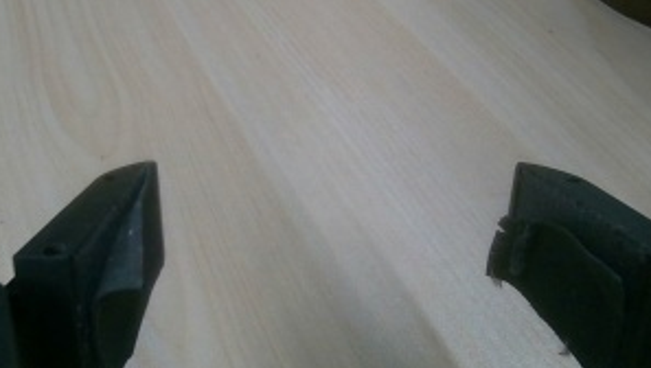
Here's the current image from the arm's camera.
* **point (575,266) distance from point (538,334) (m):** 0.065
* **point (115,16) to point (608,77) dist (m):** 0.202
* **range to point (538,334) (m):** 0.136
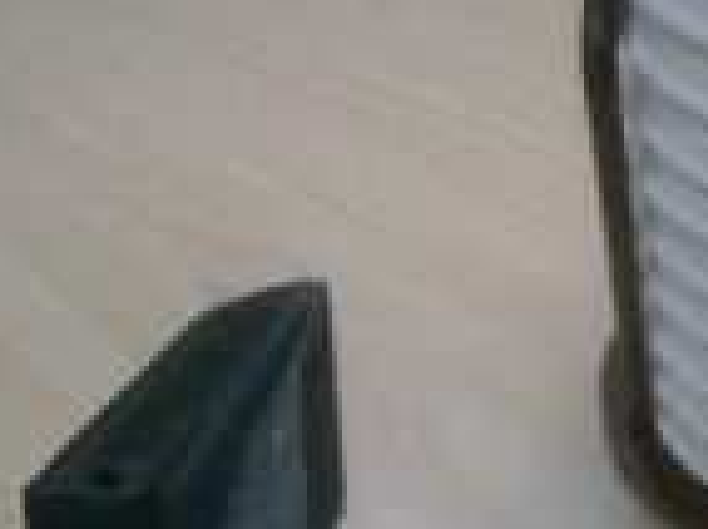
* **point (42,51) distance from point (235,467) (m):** 0.452
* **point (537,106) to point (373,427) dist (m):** 0.157
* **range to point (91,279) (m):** 0.375
